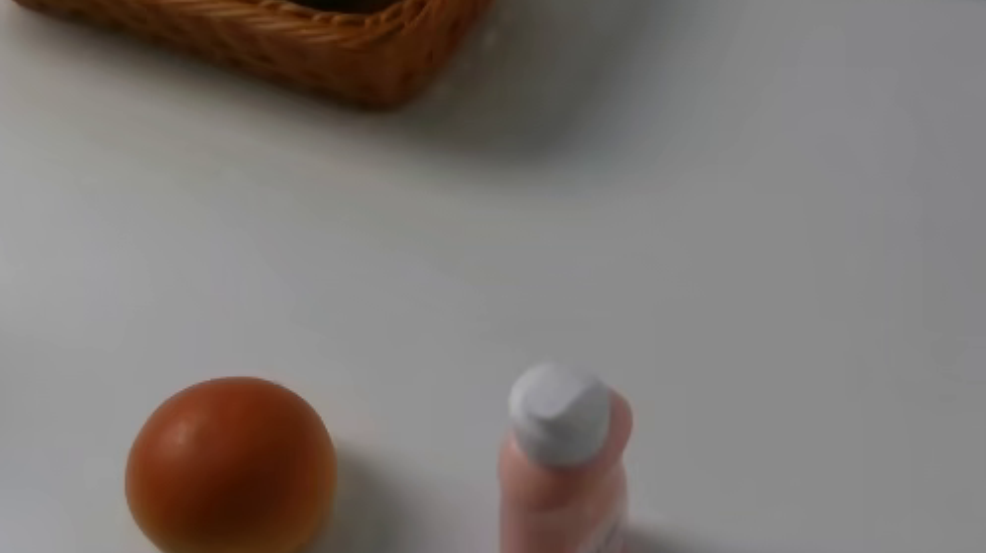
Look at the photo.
**Question:** The white cap less wide than 60 mm? (Y/N)
**Answer:** Y

**Question:** The white cap at pixel (x=558, y=413) and the basket at pixel (x=415, y=34): distance? [millimeters]
**Answer:** 265 mm

**Question:** The round orange-red fruit or the white cap, farther from camera?
**Answer:** the round orange-red fruit

